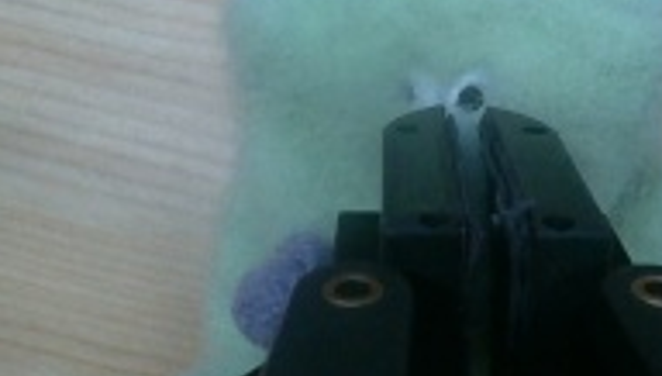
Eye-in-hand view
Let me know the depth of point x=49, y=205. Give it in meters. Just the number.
0.154

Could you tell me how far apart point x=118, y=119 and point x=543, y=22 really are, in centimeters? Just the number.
9.0

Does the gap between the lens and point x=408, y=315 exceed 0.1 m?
no

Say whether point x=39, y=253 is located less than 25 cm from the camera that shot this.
yes

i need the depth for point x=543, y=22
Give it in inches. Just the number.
4.8

